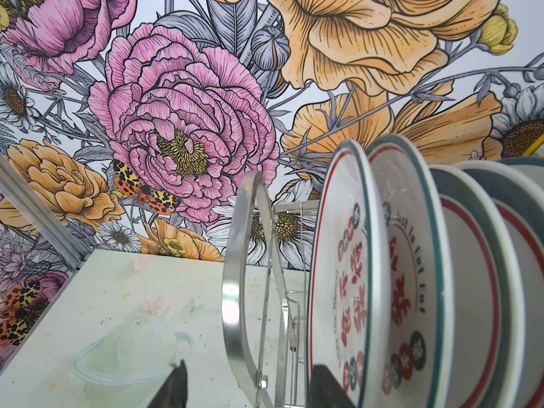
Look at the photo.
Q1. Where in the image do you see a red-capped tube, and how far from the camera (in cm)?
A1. I don't see any red-capped tube in this image.

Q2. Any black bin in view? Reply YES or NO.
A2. NO

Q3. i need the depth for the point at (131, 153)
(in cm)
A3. approximately 53.0 centimetres

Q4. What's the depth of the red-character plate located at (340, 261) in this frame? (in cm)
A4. approximately 24.5 centimetres

